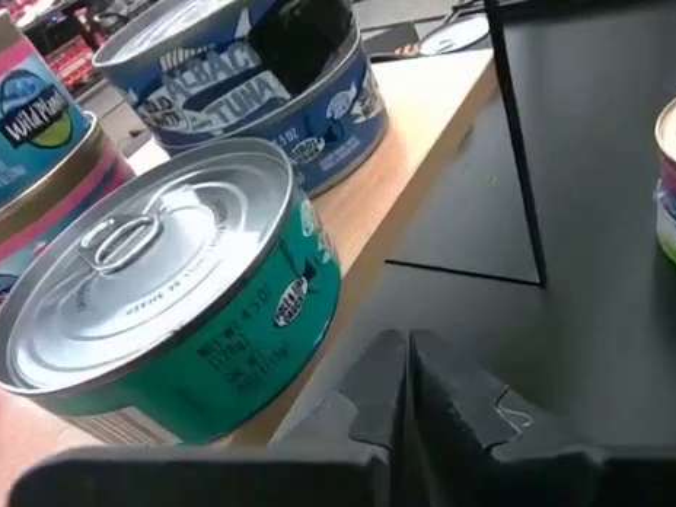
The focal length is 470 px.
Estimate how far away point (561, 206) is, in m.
0.323
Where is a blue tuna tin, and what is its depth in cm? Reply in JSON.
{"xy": [258, 88], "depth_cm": 13.8}
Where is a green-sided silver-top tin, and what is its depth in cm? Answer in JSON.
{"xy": [171, 305], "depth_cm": 9.9}
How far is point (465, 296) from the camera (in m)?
0.302
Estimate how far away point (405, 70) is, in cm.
20.6
